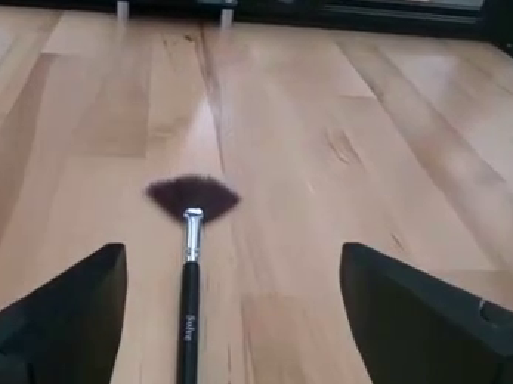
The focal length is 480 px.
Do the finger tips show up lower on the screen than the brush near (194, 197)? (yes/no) yes
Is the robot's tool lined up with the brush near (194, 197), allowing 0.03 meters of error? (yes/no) no
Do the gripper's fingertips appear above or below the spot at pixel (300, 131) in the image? below
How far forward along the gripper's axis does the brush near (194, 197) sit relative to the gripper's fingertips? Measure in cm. 14.8
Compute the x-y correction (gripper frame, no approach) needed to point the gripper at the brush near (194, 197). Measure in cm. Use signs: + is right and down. (-1.0, 4.1)
